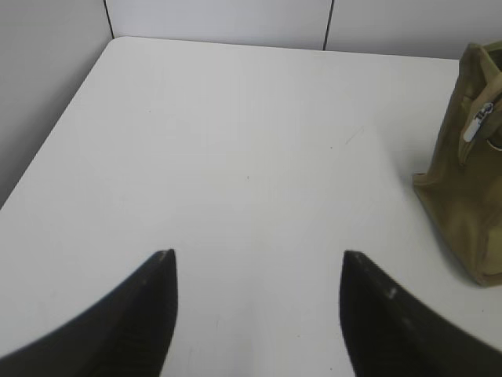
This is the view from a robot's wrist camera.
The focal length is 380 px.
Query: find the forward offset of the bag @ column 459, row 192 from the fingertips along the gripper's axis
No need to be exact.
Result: Approx. 11 in.
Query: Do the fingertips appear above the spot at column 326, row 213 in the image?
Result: No.
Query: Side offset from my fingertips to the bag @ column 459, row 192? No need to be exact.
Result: 9 in to the right or so.
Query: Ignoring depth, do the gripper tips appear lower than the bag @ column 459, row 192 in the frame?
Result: Yes.
